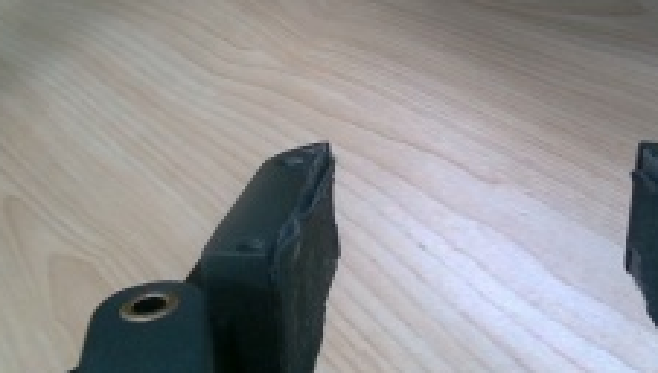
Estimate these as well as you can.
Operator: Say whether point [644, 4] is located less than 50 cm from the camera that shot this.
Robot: yes
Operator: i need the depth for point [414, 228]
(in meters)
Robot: About 0.222 m from the camera.
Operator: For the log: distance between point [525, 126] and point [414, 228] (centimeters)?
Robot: Roughly 5.6 cm.
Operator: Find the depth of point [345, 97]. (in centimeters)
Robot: 27.5 cm.
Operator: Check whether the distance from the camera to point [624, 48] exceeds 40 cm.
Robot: no
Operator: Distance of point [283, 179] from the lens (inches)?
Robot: That's 3.4 in.
